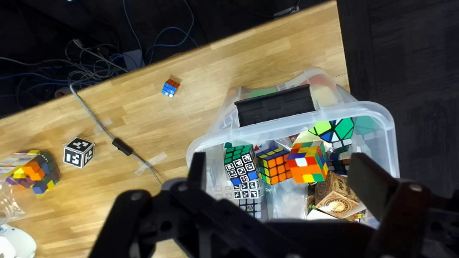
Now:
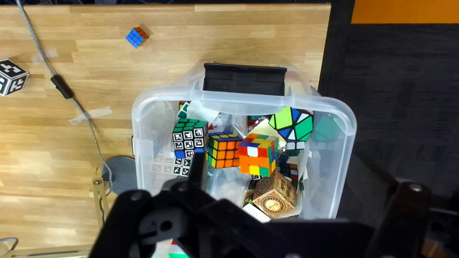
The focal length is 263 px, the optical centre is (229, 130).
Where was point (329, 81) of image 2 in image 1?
[362, 57]
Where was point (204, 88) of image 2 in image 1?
[240, 123]
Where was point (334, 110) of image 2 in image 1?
[366, 112]
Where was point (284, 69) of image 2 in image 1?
[307, 85]
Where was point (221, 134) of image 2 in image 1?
[267, 151]
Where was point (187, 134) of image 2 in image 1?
[237, 163]
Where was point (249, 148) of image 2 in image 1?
[297, 160]
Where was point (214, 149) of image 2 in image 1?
[265, 168]
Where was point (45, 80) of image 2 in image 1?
[108, 145]
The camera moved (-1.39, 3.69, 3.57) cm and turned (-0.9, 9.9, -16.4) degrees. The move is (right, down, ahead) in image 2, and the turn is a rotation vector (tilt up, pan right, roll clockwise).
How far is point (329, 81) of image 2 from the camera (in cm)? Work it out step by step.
In image 1: (362, 57)
Lens distortion: small
With the camera's turn undone = (362, 57) rotated by (0.9, -9.9, 16.4) degrees = (324, 90)
Shift in y = 90 - 81 = 9 px, too small to triangulate
Estimated depth ≈ 135.8 cm
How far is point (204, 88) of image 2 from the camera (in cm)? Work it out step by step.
In image 1: (240, 123)
Lens distortion: small
With the camera's turn undone = (240, 123) rotated by (0.9, -9.9, 16.4) degrees = (197, 116)
Shift in y = 116 - 88 = 28 px
Pixels from centre = 116 - 130 = -14 px
Depth = (focal length · move down - pixels from centre · move ahead) / shift = (263 · 3.69 - (-14) · 3.57) / 28 = (970.47 - (-49.98)) / 28 = 1020.45 / 28 = 36.4 cm
